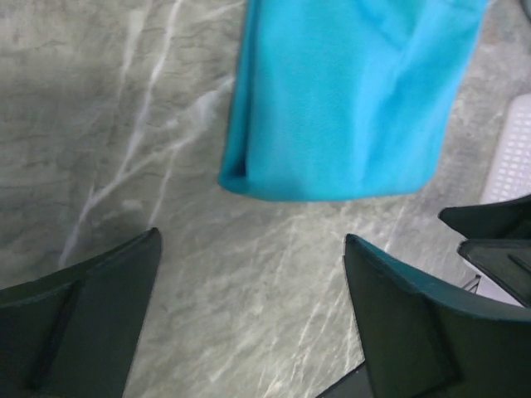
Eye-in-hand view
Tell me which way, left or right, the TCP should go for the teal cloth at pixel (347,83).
right
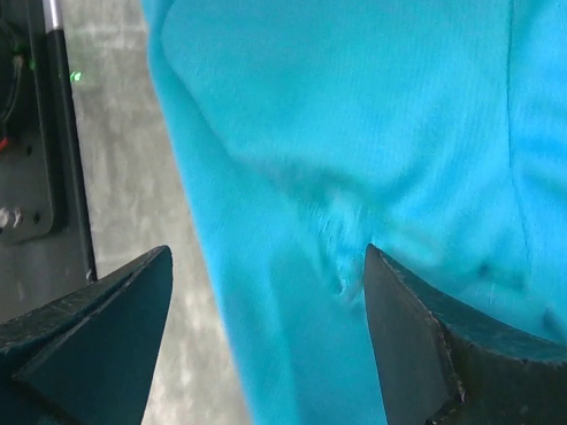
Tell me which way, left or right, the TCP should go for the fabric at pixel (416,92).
right
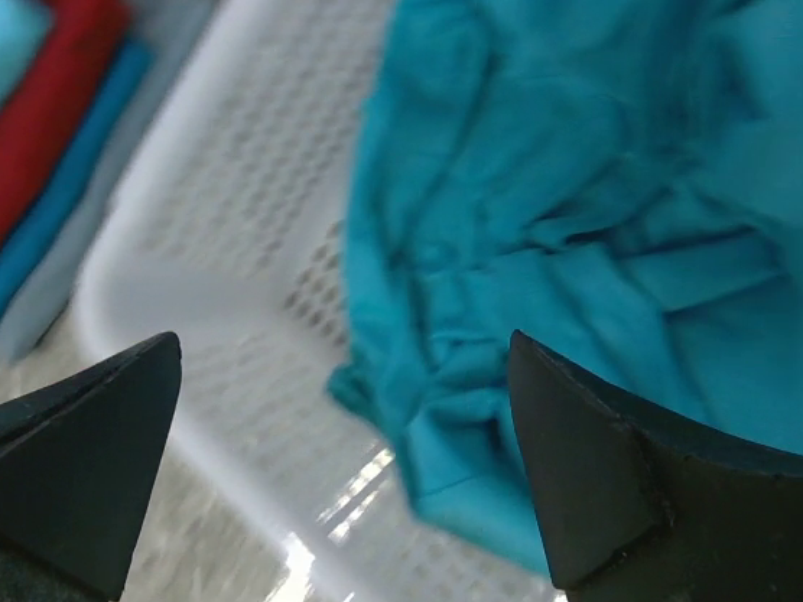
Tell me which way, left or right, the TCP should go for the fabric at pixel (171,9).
left
